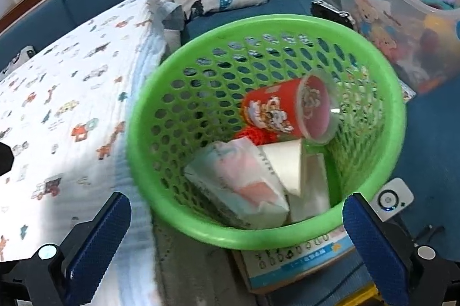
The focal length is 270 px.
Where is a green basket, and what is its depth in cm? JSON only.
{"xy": [373, 66], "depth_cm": 24.2}
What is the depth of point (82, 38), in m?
0.518
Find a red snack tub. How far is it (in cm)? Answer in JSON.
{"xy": [278, 111], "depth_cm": 31.3}
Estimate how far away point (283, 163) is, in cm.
29.8
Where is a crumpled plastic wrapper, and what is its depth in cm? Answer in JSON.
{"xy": [241, 182], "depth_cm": 30.3}
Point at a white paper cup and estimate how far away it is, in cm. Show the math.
Location: (285, 164)
Opposite edges: (281, 142), (287, 191)
Span in pixels = sqrt((287 - 281)**2 + (191 - 142)**2) = 49 px
Real span ~ 5.7 cm
Depth = focal length * real span / span in pixels = 270 * 5.7 / 49 = 31.4 cm
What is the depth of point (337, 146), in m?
0.387
